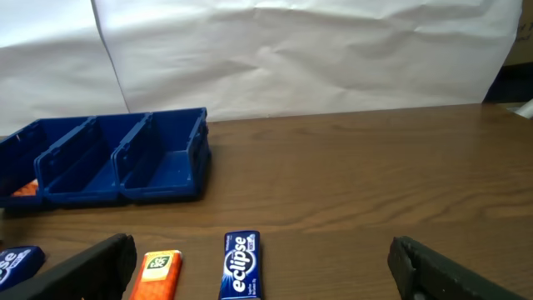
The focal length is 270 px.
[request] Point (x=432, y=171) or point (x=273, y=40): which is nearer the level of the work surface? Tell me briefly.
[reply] Of point (x=432, y=171) and point (x=273, y=40), point (x=432, y=171) is lower.
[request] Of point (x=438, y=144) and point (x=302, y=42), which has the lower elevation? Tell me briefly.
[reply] The one that's lower is point (x=438, y=144).
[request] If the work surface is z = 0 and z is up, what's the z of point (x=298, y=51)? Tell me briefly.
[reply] Measured up from the work surface, point (x=298, y=51) is at 0.143 m.
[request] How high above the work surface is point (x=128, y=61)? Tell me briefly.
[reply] Relative to the work surface, the height of point (x=128, y=61) is 0.147 m.
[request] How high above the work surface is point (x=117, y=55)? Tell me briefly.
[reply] Relative to the work surface, the height of point (x=117, y=55) is 0.160 m.
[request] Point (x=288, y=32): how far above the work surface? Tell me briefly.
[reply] Relative to the work surface, the height of point (x=288, y=32) is 0.180 m.
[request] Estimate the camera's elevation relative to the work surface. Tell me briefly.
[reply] The lens's height over the work surface is 0.247 m.
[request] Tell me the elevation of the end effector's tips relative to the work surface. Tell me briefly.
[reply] The tool tip's height over the work surface is 0.171 m.
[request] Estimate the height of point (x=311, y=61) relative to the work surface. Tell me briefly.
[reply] Point (x=311, y=61) is 0.121 m above the work surface.
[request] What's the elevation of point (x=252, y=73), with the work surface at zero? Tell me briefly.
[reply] Point (x=252, y=73) is 0.104 m above the work surface.
